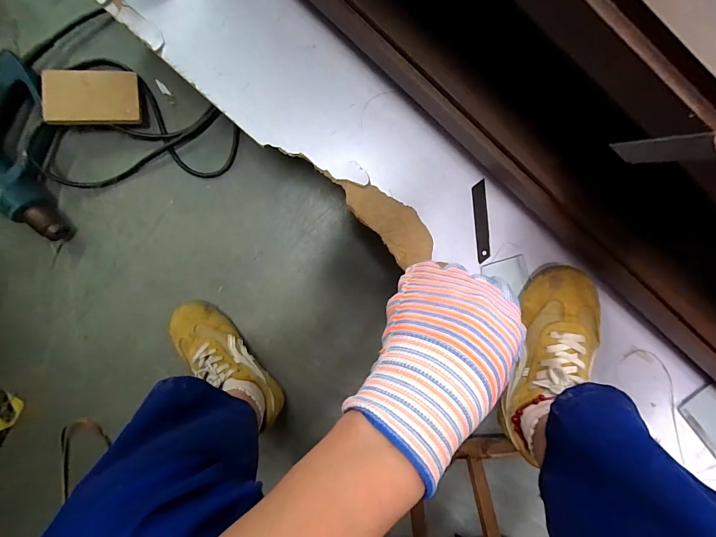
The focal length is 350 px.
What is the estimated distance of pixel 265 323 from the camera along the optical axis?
622 millimetres

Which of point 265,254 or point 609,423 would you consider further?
point 265,254

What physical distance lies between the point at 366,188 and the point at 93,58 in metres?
0.536

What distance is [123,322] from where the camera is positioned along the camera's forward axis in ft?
1.996

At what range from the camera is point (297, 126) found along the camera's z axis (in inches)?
16.60

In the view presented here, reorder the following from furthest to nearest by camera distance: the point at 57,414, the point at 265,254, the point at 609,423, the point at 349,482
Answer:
the point at 57,414
the point at 265,254
the point at 609,423
the point at 349,482

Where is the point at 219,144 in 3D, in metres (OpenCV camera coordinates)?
(-0.243, -0.217, 0.610)

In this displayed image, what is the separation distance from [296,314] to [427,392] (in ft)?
1.517

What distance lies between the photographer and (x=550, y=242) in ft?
1.471

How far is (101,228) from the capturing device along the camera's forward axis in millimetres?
600

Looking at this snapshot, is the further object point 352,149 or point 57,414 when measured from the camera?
point 57,414

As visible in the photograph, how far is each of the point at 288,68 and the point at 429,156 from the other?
7.91 inches

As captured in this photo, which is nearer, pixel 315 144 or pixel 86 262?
pixel 315 144

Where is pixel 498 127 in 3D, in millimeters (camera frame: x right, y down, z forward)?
(142, -143, 352)

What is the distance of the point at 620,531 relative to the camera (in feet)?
0.621

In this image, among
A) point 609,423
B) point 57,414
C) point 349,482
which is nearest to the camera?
point 349,482

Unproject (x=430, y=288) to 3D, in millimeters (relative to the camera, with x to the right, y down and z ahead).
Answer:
(44, 12, 212)

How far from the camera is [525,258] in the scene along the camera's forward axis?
44.9 cm

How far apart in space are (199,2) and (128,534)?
0.506 metres

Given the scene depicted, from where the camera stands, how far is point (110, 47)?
581 millimetres

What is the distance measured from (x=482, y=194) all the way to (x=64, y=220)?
0.679 metres

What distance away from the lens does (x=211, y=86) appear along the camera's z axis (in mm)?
413

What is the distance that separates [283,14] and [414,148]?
8.57 inches
